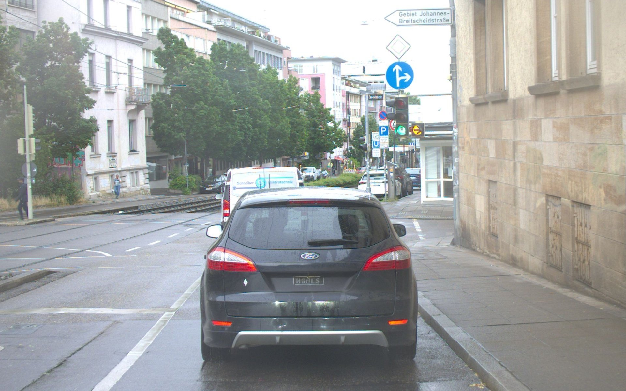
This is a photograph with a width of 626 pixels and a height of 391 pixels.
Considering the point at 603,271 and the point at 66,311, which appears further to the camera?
the point at 66,311

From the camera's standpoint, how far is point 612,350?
9092 millimetres

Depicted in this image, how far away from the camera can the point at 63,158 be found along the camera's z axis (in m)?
63.9

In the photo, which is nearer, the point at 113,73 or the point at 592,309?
the point at 592,309

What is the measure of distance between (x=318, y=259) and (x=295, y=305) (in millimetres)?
389

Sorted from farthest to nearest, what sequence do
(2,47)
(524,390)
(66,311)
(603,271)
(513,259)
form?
1. (2,47)
2. (513,259)
3. (66,311)
4. (603,271)
5. (524,390)

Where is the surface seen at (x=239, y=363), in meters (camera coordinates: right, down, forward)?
(-0.53, 1.29, 8.40)

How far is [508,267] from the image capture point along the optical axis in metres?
17.3

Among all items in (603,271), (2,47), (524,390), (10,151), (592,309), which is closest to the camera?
(524,390)

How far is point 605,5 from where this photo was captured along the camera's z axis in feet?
43.3

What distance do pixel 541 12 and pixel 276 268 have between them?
8426 millimetres

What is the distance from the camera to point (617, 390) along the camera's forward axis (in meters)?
7.41

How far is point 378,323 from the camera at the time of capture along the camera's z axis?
846 centimetres

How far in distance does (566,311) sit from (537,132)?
461 cm

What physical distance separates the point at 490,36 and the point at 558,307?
905 cm

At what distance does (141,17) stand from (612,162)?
70.4 m

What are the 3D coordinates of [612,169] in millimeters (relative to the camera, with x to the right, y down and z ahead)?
(3234, -231, 11969)

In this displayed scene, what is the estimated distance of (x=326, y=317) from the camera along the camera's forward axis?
8.37m

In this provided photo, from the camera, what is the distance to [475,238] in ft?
71.7

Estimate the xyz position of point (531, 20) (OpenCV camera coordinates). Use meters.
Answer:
(3.17, -2.44, 16.01)

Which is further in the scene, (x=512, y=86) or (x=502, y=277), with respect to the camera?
(x=512, y=86)

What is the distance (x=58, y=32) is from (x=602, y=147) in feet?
173

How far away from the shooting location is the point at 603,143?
12.3m
